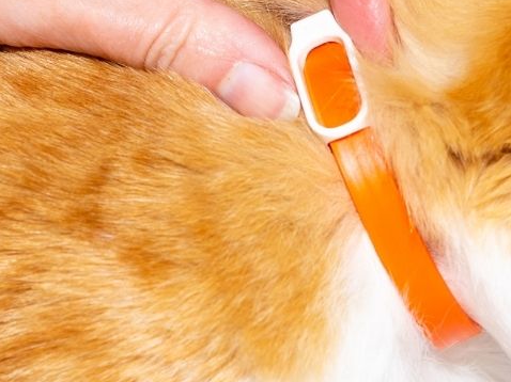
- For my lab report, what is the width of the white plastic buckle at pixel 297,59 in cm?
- 1.1 centimeters.
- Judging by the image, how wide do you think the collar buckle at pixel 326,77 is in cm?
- 1.1 centimeters.
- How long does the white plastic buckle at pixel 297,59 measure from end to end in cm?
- 2.2 centimeters.
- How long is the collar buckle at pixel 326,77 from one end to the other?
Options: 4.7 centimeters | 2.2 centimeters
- 2.2 centimeters
